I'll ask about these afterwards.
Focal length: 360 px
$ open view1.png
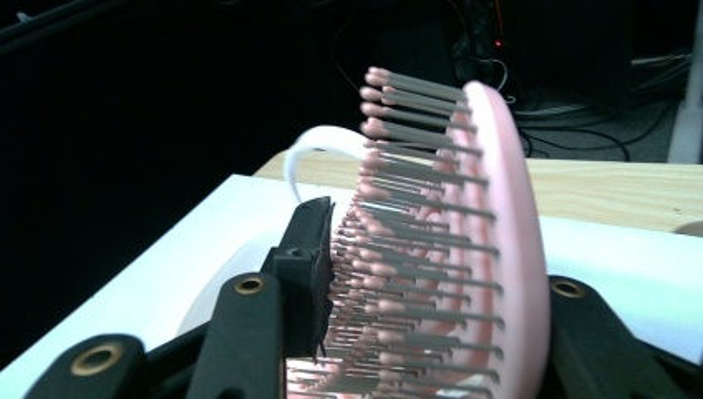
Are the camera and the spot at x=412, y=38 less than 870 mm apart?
No.
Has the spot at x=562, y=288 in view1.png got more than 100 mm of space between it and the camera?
No.
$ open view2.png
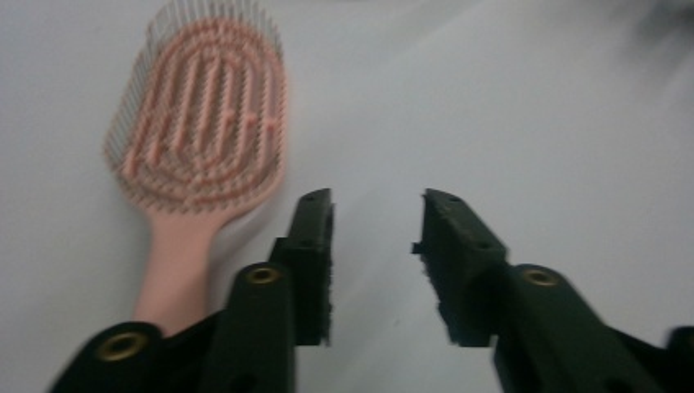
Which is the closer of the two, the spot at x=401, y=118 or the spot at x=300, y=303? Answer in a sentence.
That would be the spot at x=300, y=303.
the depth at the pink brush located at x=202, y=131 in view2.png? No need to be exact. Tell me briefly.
Maybe 165 mm.
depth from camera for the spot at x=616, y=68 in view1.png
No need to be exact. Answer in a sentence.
It's roughly 1189 mm from the lens.
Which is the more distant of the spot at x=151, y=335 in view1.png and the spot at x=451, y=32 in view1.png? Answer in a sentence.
That would be the spot at x=451, y=32 in view1.png.
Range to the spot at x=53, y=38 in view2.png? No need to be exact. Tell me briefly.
Close to 196 mm.
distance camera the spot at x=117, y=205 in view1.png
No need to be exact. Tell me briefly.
Depth: 913 mm.
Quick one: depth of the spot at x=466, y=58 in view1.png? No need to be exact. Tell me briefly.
Roughly 1313 mm.
